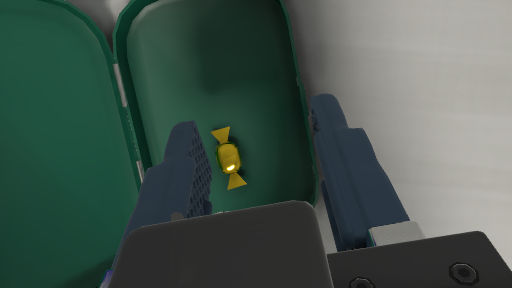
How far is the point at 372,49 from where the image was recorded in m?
0.208

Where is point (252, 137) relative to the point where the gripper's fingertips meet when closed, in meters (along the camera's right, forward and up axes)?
(-0.003, 0.059, 0.000)

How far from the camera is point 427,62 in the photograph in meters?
0.206

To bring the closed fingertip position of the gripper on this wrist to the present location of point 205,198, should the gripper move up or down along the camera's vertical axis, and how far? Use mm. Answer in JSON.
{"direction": "down", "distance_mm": 26}

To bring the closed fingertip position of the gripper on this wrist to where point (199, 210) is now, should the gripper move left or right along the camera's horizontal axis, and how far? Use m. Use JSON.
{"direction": "left", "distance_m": 0.022}

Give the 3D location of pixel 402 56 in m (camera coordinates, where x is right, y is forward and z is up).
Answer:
(0.084, 0.207, 0.050)

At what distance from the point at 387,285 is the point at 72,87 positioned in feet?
0.598

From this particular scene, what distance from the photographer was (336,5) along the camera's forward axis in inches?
8.10

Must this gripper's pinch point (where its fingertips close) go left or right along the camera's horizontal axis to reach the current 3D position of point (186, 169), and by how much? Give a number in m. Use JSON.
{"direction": "left", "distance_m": 0.025}

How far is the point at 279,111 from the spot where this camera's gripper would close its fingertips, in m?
0.059

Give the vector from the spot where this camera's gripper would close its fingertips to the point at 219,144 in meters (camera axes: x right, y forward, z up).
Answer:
(-0.022, 0.054, -0.004)

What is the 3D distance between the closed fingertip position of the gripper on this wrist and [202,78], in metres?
0.074

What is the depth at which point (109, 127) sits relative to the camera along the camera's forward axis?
0.672 feet

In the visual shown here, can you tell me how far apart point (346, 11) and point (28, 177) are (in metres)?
0.187

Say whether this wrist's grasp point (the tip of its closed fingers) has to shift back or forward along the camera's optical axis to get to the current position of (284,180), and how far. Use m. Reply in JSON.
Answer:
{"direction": "forward", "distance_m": 0.061}

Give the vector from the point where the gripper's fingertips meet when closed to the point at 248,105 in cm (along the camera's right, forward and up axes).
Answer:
(-0.5, 5.7, 1.9)

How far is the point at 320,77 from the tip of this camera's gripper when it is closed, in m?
0.074

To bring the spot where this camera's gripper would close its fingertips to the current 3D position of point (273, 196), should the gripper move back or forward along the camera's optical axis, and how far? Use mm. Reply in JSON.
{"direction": "forward", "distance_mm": 63}

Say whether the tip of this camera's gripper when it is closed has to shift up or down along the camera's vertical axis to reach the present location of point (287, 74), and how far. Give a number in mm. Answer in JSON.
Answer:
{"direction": "up", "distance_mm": 37}

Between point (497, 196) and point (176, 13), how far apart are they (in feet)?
0.718
